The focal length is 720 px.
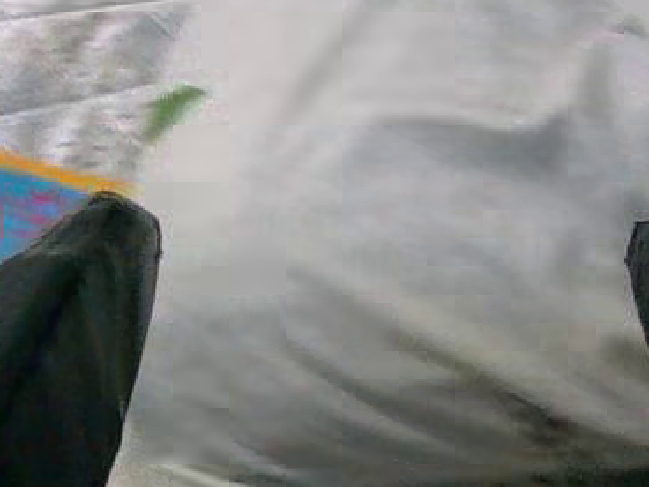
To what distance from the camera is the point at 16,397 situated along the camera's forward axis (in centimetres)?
6.2

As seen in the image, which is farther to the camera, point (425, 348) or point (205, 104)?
point (205, 104)

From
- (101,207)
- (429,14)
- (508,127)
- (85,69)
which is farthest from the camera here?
(85,69)

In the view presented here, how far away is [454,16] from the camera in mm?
315

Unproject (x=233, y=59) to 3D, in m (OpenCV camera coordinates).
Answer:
(-0.043, -0.089, 0.341)

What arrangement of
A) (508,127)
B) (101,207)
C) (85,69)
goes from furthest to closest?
(85,69)
(508,127)
(101,207)

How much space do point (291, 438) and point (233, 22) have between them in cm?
20.8

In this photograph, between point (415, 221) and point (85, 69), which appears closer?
point (415, 221)

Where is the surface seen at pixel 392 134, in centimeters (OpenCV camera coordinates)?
(2.6, -4.2, 27.6)

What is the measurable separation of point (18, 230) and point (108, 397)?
338 mm

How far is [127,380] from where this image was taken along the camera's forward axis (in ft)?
0.301

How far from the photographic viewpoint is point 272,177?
284 mm

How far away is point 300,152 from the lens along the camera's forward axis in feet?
0.934

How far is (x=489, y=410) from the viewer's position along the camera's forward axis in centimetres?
27.1

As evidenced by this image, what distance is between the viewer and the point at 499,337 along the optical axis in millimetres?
259

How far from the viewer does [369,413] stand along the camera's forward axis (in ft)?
0.908

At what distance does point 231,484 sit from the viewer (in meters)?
0.306

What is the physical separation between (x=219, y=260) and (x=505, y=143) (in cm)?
11.8

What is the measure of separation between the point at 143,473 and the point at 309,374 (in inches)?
3.58

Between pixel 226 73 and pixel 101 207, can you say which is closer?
pixel 101 207

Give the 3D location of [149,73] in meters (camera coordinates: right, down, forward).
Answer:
(-0.127, -0.124, 0.519)

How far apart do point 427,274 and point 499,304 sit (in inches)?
1.10

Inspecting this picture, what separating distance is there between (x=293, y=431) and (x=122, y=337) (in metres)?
0.208
